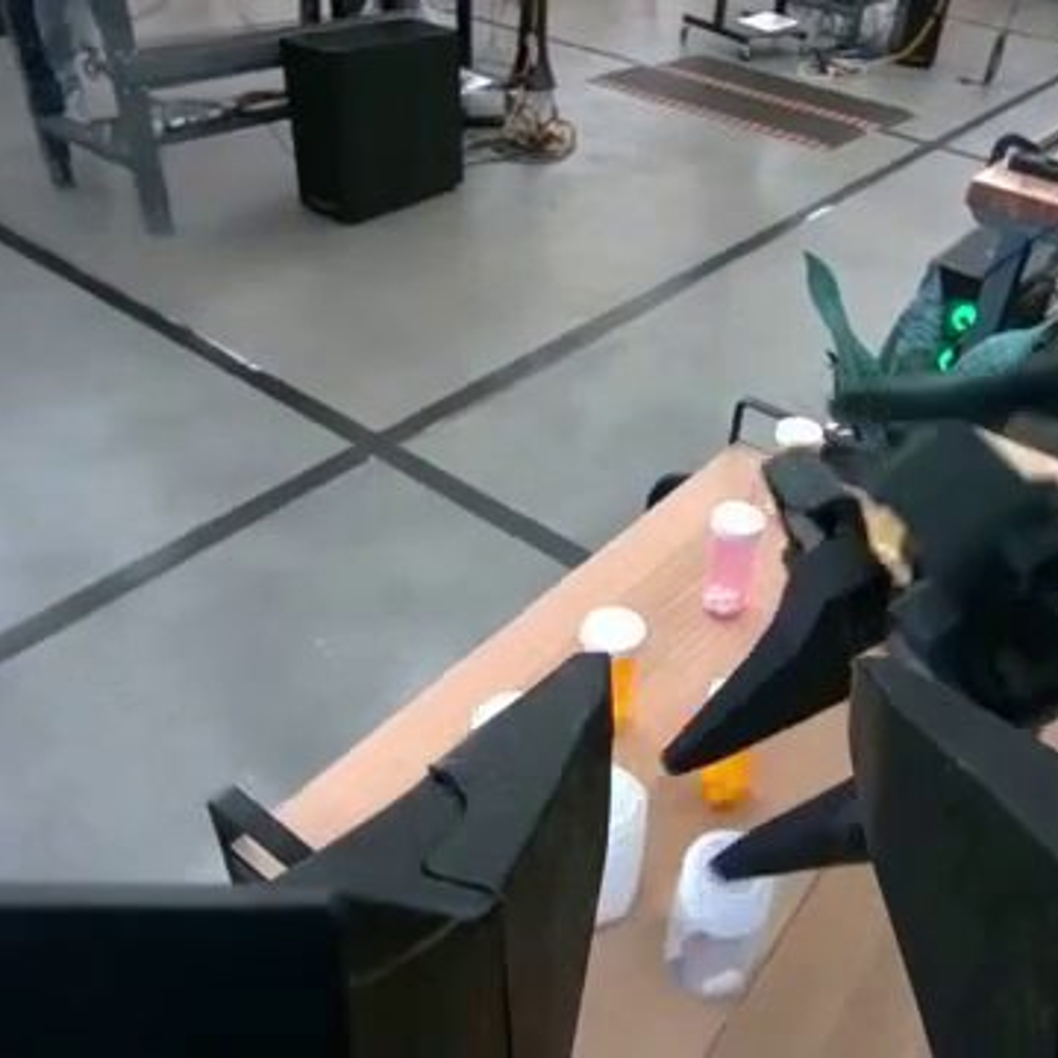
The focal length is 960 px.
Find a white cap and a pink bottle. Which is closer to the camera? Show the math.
White cap: pixel (612, 630), depth ~ 41.6 cm
Pink bottle: pixel (736, 524), depth ~ 48.4 cm
Compare the depths: 41.6 < 48.4
Closer to the camera: white cap
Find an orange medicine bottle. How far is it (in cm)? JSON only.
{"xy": [730, 792], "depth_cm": 42.2}
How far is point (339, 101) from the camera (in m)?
3.030
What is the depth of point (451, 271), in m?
3.102
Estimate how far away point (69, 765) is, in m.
1.536
